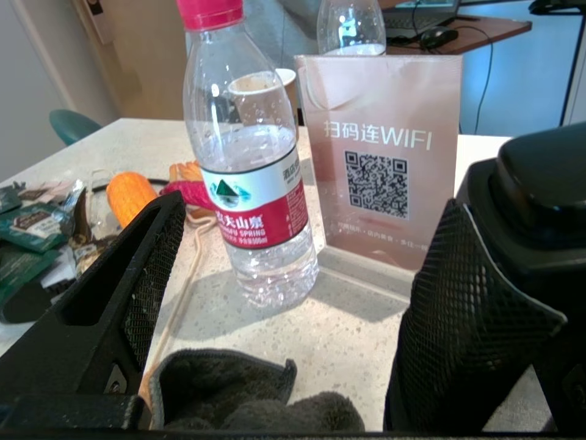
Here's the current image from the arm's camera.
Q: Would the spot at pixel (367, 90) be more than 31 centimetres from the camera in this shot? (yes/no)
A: no
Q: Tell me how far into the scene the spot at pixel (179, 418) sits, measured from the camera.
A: about 21.6 centimetres
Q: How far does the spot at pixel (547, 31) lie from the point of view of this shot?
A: about 129.6 centimetres
